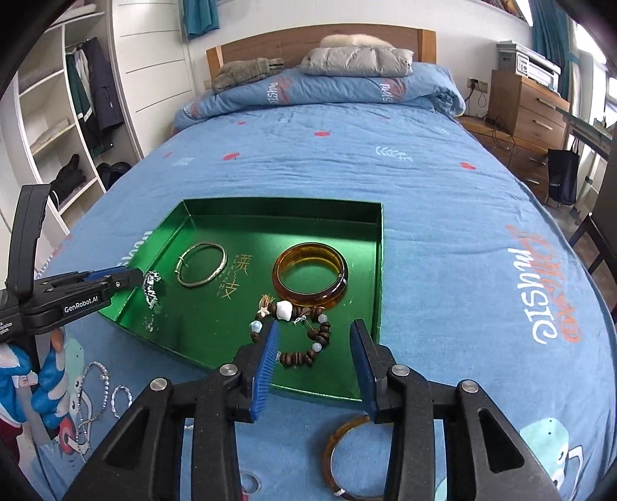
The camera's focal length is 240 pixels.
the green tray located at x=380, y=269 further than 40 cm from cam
no

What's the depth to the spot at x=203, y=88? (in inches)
The range from the camera to the spot at x=203, y=88 is 53.9 in.

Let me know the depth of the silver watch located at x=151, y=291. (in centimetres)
The silver watch located at x=151, y=291 appears at a camera distance of 23.0 cm.

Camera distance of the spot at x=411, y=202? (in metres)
The spot at x=411, y=202 appears at a camera distance of 0.328 m.

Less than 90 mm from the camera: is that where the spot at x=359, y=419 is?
no

